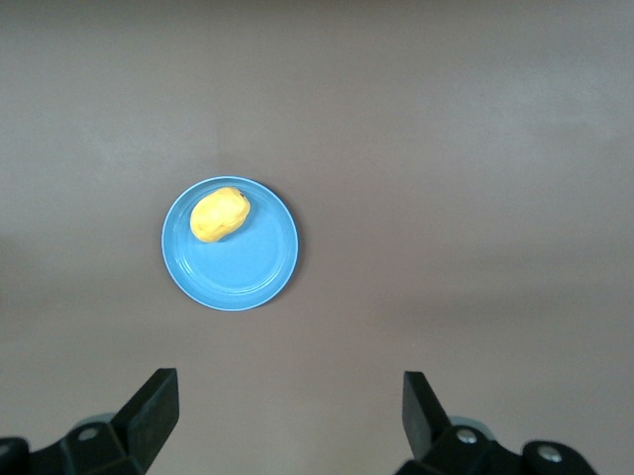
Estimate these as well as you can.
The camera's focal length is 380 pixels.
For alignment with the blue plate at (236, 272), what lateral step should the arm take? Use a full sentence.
The horizontal offset in the image from the tool tip to the blue plate is 11.1cm to the left.
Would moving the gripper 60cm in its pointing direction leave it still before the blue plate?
No.
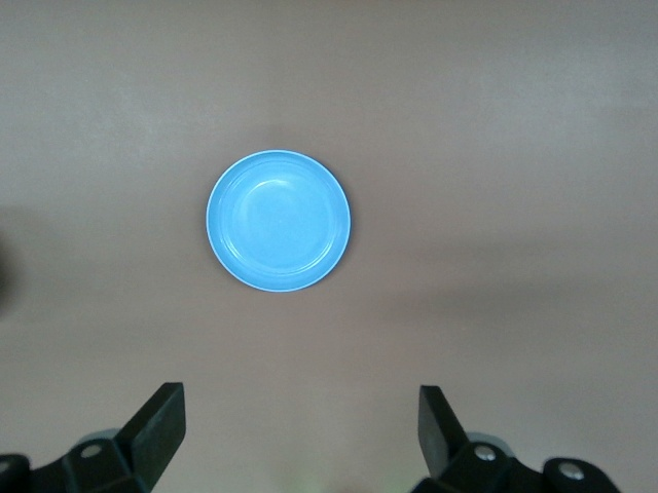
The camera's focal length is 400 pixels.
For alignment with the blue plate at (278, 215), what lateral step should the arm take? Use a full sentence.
The horizontal offset in the image from the tool tip to the blue plate is 6.1cm to the left.
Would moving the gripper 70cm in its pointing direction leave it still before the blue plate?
No.
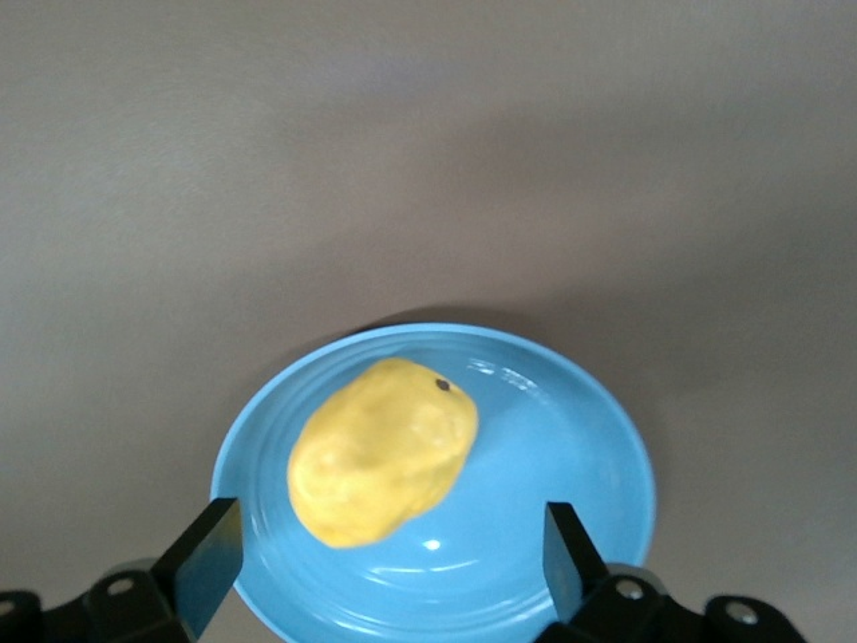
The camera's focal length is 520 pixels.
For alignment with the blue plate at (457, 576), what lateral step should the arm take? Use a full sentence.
The horizontal offset in the image from the tool tip to the blue plate is 2.5cm to the right.
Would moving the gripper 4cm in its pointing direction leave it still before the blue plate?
Yes.
